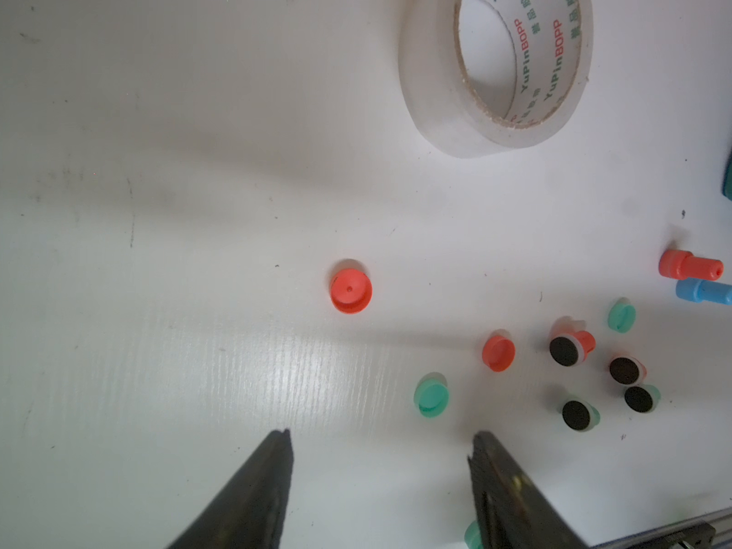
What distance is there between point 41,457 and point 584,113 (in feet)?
1.28

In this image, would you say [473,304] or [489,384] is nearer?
[473,304]

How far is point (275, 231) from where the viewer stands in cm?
17.6

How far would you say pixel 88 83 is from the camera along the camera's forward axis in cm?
14.3

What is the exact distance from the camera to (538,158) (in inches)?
8.57

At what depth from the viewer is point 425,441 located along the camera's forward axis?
0.24 metres

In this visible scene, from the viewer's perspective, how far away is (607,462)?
1.045 feet

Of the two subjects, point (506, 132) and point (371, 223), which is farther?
point (371, 223)

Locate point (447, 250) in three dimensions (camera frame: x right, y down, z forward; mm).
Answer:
(57, -16, 210)

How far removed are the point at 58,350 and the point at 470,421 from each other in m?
0.26

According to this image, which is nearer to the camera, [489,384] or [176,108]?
[176,108]

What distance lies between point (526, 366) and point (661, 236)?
17.9cm

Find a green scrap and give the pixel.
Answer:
(470,534)

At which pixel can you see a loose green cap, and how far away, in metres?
[432, 395], 0.229 metres

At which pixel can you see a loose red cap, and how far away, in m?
[350,291], 0.193 m

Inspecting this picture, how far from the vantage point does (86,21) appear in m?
0.14

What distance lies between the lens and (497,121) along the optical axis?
151 millimetres

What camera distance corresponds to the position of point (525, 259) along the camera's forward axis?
232mm

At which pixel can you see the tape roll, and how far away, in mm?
[496, 76], 196 mm

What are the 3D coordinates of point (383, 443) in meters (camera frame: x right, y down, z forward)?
(0.013, 0.117, 0.226)
